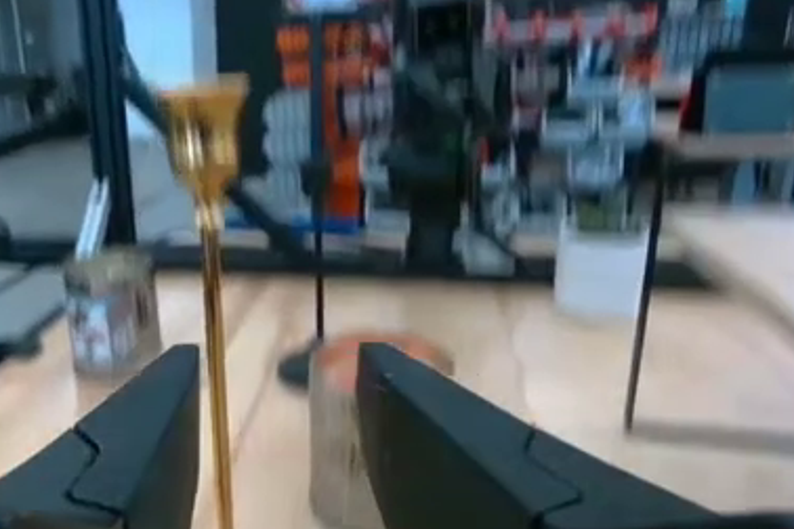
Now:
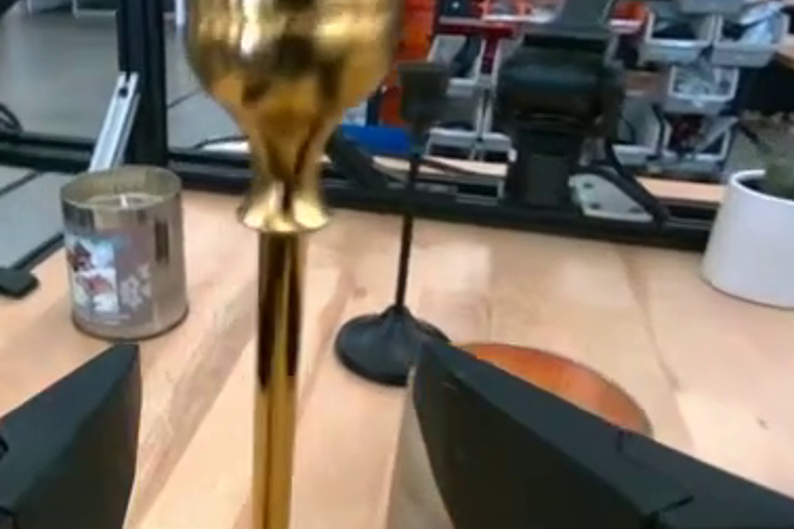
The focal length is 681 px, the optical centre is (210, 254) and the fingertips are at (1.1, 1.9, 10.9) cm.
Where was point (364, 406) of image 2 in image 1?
[300, 409]
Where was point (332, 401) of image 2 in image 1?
[277, 409]
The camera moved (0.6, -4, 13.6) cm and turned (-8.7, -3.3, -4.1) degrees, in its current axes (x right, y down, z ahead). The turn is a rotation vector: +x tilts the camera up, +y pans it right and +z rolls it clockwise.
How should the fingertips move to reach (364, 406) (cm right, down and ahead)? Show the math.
In image 1: (300, 409)
Lens distortion: small
Corrected for the turn = (300, 409) rotated by (8.7, 3.3, 4.1) degrees = (330, 311)
Parallax in y = 311 - 406 = -95 px
Pixels from centre = 311 - 254 = 57 px
Depth = (focal length · move down - pixels from centre · move ahead) / parallax = (681 · (-4) - 57 · 13.6) / (-95) = (-2724 - 775.2) / (-95) = -3499.2 / (-95) = 36.8 cm
Right of the camera = (x - centre x) · depth / focal length = (364 - 210) · 36.8 / 681 = 8.3 cm
Down from the camera = (y - centre y) · depth / focal length = (406 - 254) · 36.8 / 681 = 8.2 cm
Offset = (right, down, depth) - fingertips = (8.3, 8.2, 36.8) - (1.1, 1.9, 10.9) = (7.2, 6.3, 25.9) cm
Would closing now pinch that exact spot? no
